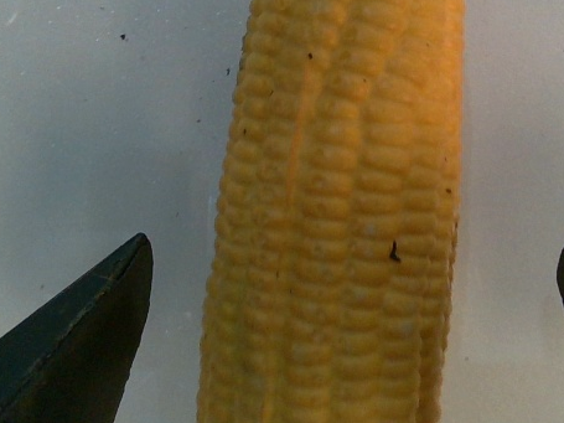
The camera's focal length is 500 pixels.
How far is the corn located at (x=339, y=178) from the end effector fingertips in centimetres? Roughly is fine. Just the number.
3
